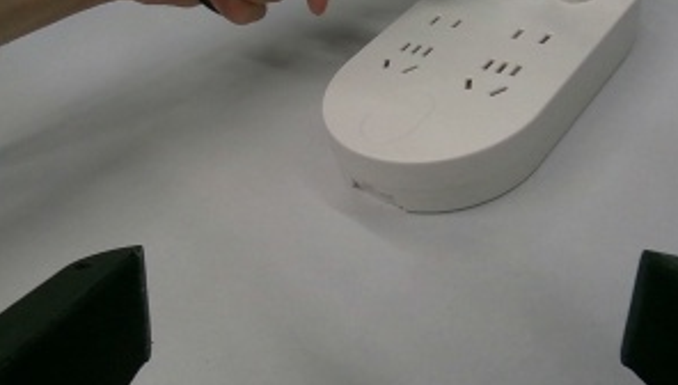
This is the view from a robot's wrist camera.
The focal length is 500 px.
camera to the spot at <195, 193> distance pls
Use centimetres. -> 26.4 centimetres
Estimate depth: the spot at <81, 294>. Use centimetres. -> 7.3 centimetres
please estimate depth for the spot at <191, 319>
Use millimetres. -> 208 millimetres
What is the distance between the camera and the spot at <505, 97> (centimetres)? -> 19.9 centimetres
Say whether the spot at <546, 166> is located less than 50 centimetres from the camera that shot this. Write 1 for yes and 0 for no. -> 1
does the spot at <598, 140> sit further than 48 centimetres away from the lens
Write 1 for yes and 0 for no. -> 0
